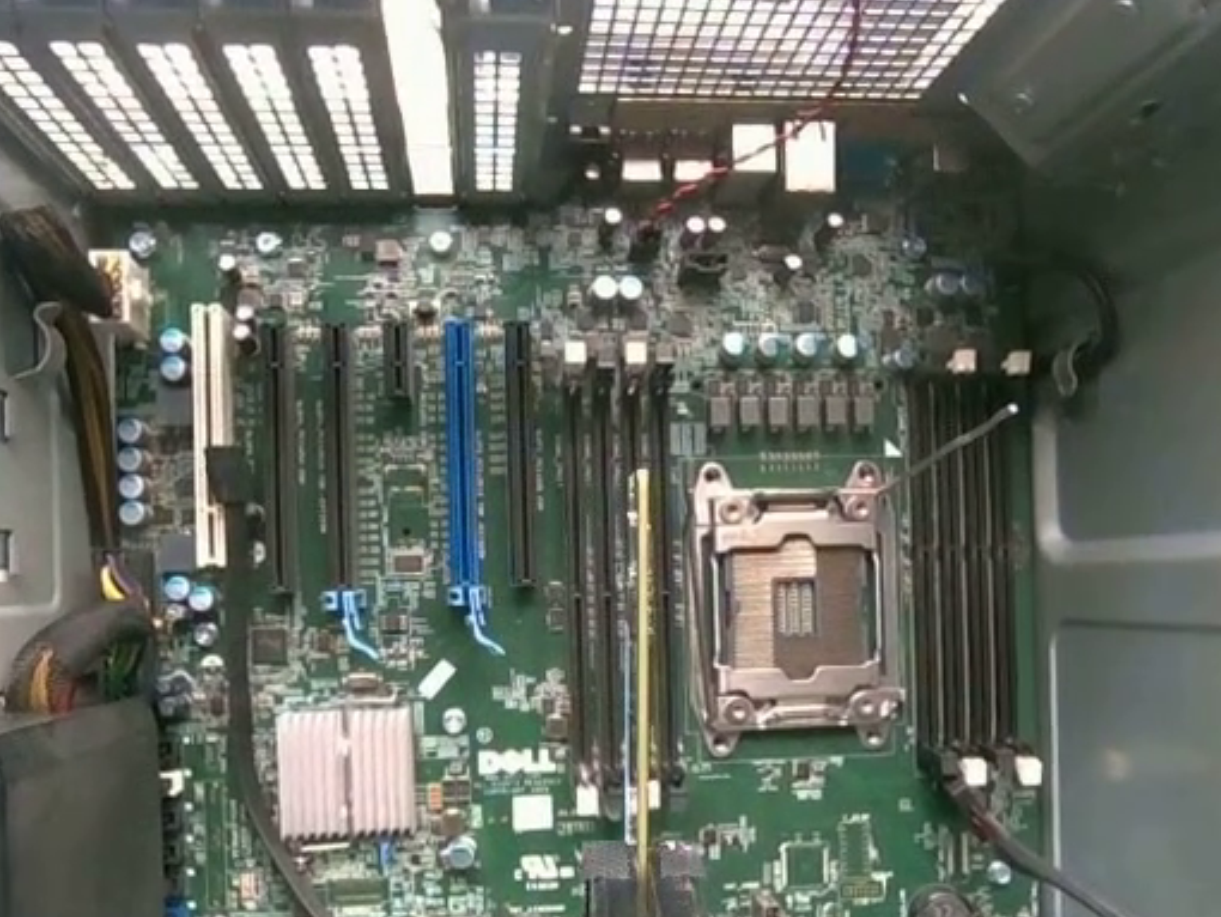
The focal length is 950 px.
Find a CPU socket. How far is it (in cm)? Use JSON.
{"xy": [796, 566], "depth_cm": 33.3}
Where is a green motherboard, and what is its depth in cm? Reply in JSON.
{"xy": [448, 391], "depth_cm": 31.9}
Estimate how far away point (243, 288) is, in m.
0.32
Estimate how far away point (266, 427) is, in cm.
31.3
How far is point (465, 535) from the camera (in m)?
0.32
